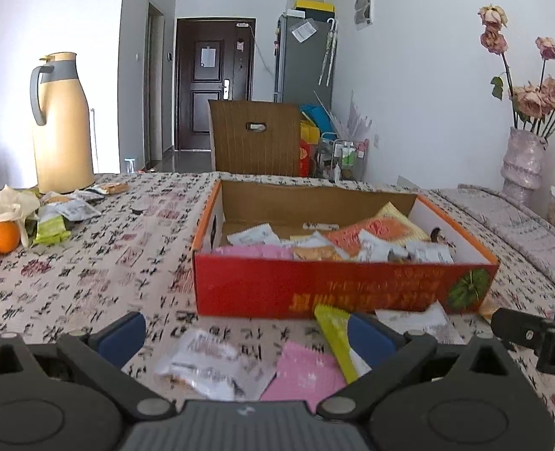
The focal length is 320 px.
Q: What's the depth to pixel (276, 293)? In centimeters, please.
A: around 27.7 centimeters
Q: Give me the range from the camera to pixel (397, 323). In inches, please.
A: around 10.8 inches
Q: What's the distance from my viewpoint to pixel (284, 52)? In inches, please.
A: around 109.9 inches
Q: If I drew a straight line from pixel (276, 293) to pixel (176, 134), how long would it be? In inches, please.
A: around 187.1 inches
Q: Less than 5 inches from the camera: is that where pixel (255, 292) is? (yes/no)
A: no
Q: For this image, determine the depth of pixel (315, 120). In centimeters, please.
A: around 274.1 centimeters
